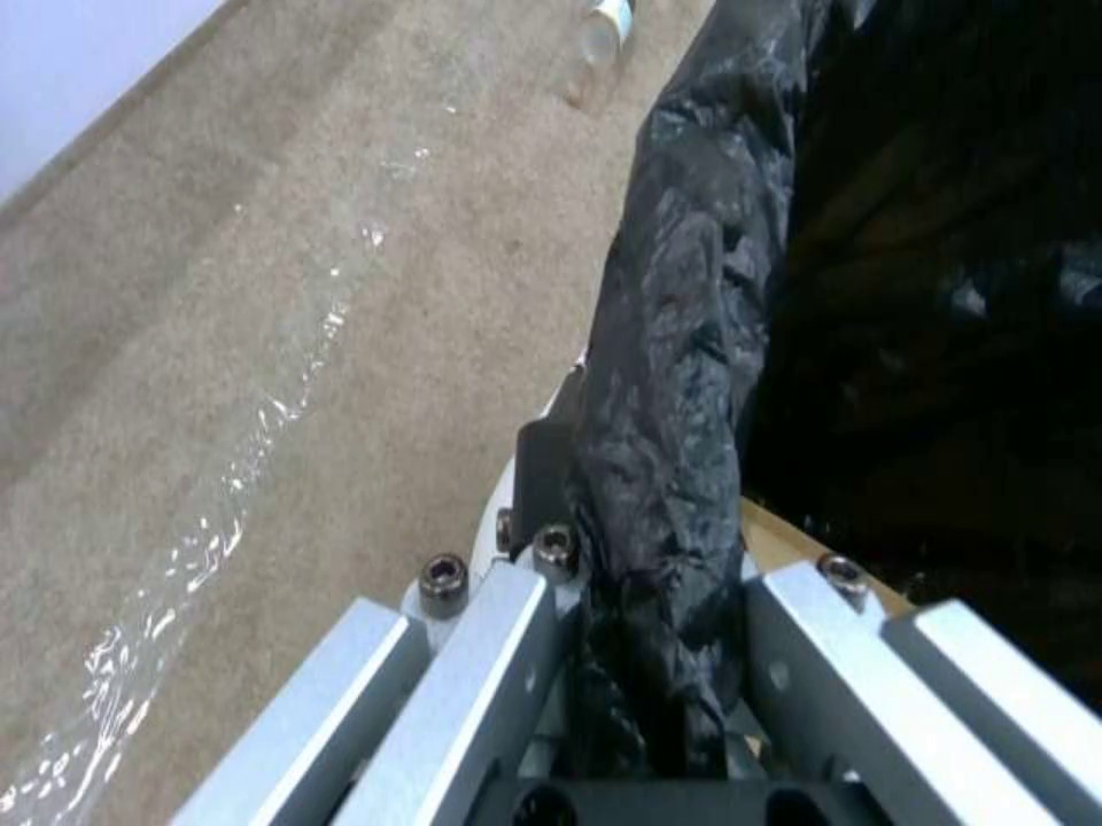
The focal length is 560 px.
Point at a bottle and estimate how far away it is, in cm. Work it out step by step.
Pixel: (595, 53)
Edges: (569, 43), (621, 58)
Span in pixels = sqrt((621 - 569)^2 + (58 - 43)^2) = 54 px
True span: about 7.3 cm
Distance = focal length * true span / span in pixels = 560 * 7.3 / 54 = 75.7 cm
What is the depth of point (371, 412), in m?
0.48
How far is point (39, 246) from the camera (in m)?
0.47
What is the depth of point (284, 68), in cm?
61.4
